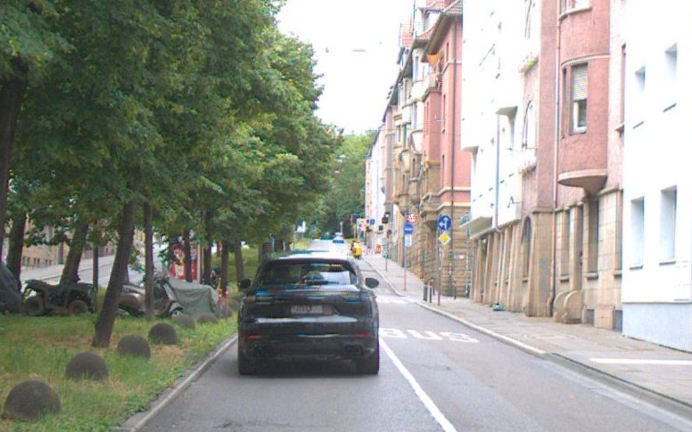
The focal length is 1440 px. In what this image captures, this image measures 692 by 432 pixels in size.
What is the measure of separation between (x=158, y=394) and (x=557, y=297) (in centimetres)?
2649

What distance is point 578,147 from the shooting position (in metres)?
37.5

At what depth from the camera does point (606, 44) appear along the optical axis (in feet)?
122

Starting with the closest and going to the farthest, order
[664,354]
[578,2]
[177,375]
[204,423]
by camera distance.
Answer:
[204,423] → [177,375] → [664,354] → [578,2]

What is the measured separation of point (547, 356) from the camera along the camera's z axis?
2604cm

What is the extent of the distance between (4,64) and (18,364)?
5343mm

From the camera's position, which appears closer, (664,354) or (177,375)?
(177,375)

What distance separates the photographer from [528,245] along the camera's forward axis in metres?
47.7

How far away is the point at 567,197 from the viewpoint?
4310cm

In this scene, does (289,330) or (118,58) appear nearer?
(118,58)

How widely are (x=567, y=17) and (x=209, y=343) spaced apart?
16.7m

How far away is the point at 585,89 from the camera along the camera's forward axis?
124ft

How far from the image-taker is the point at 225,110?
2570cm

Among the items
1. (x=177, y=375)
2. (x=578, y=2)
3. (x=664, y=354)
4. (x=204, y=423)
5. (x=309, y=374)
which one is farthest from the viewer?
(x=578, y=2)

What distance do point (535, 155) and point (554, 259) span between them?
3595 millimetres

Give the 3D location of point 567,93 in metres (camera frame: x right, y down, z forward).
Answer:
(5.88, -3.09, 38.25)

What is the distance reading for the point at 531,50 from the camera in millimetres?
47318

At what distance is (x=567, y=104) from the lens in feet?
127

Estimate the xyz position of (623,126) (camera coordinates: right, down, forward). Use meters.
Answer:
(6.71, -2.06, 34.79)

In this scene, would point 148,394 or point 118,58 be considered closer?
point 118,58

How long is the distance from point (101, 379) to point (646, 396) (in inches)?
274

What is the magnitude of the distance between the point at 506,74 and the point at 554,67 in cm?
396

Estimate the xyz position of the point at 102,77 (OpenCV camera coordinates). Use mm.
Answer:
(-2500, -1365, 14915)
